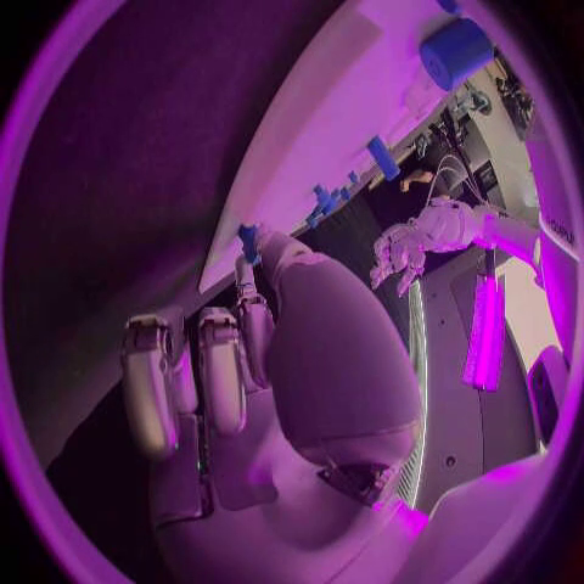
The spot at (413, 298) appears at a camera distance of 2438 mm.
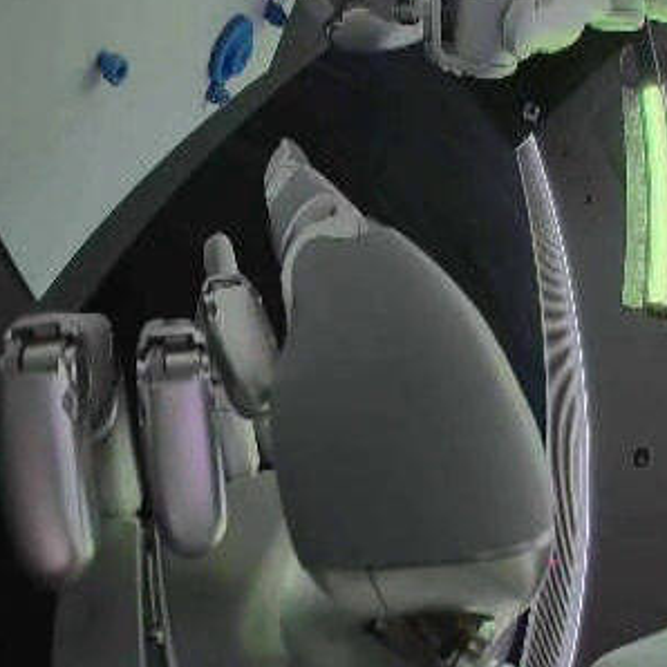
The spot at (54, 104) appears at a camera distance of 91 mm.
